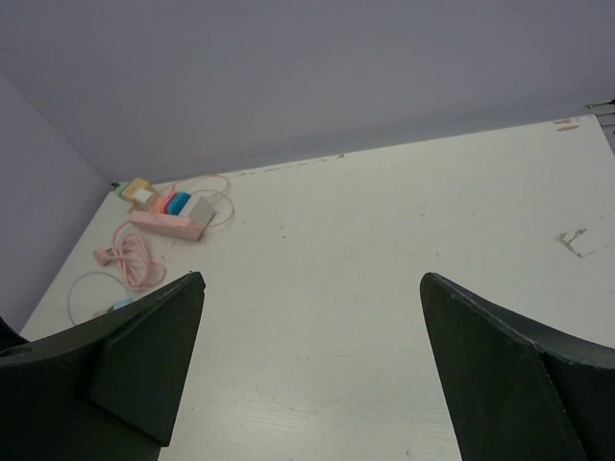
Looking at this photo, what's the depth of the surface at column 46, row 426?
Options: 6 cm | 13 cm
6 cm
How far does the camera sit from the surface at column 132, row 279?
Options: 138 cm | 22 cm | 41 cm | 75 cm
75 cm
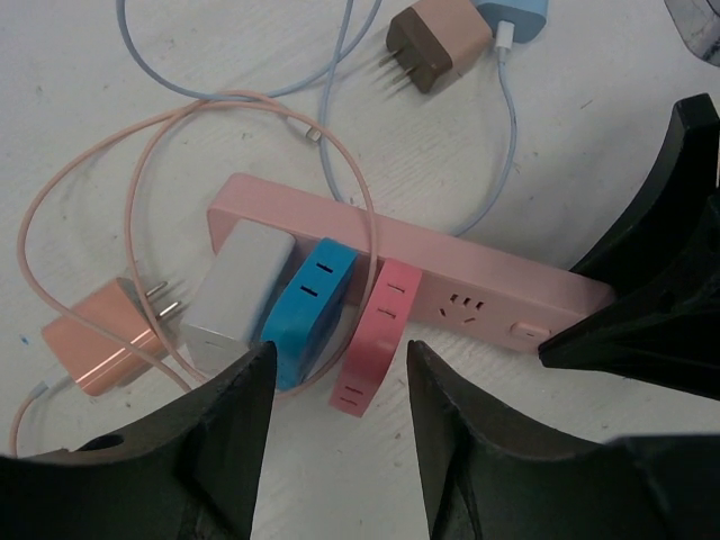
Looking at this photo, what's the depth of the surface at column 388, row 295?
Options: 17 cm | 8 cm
17 cm
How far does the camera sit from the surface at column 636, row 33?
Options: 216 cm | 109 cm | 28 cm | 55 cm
28 cm
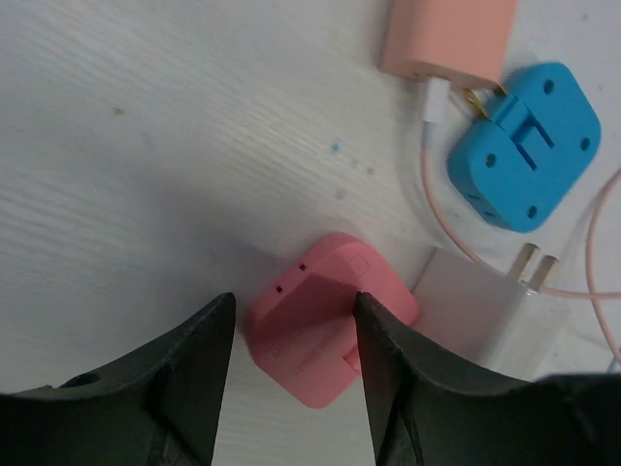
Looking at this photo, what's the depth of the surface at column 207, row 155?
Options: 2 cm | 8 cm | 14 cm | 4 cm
14 cm
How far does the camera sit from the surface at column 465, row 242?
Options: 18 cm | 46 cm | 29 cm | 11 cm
18 cm
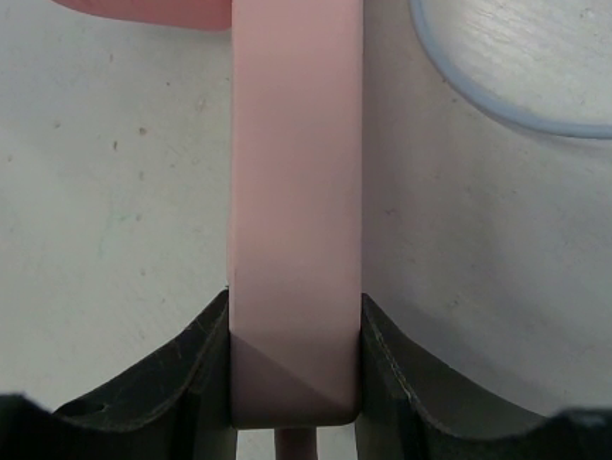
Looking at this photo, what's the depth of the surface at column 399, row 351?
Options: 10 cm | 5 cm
10 cm
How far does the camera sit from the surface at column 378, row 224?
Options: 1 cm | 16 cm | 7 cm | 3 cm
16 cm
